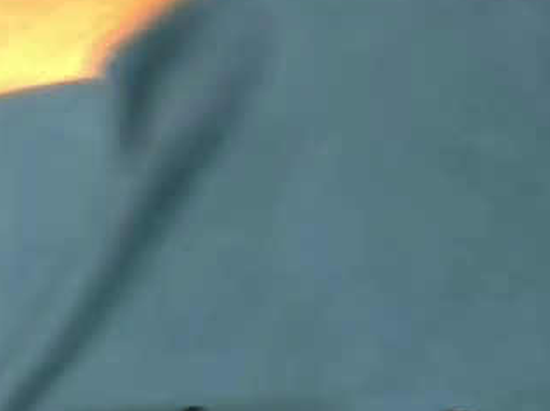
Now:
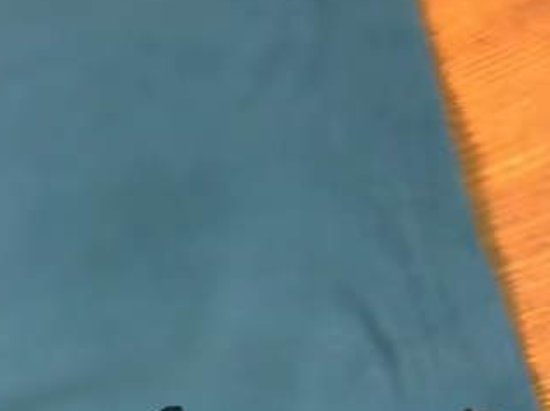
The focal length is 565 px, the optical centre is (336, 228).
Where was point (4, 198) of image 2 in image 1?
[123, 205]
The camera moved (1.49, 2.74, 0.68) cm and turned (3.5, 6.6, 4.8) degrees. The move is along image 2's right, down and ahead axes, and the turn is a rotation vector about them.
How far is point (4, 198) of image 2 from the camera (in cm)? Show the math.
In image 1: (123, 205)
Lens distortion: small
Corrected for the turn = (123, 205) rotated by (-3.5, -6.6, -4.8) degrees = (45, 261)
Disparity in y = 261 - 198 = 63 px
Pixels from centre = 261 - 228 = 33 px
Depth = (focal length * move down - pixels from centre * move ahead) / disparity = (565 * 2.74 - 33 * 0.68) / 63 = (1548.1 - 22.44) / 63 = 1525.66 / 63 = 24.2 cm
